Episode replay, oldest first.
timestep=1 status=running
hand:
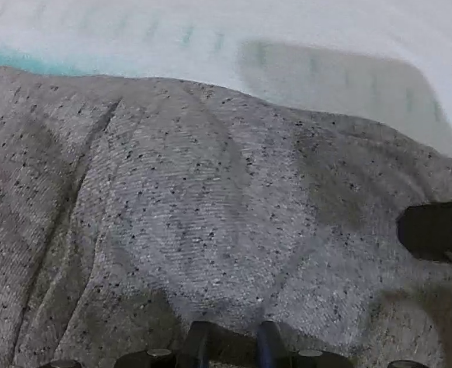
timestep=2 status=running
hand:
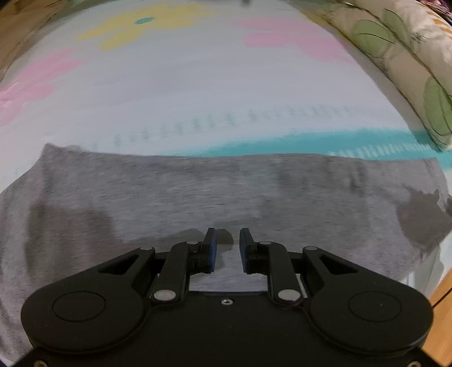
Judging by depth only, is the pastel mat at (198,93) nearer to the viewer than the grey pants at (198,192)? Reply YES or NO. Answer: NO.
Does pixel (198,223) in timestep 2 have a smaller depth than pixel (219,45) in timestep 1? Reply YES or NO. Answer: YES.
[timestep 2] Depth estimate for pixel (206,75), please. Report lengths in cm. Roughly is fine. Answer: 25
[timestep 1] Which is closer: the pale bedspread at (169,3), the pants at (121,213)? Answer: pants
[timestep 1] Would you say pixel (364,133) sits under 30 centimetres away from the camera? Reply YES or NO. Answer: YES.
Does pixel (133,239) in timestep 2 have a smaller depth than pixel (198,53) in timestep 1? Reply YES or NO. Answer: YES.
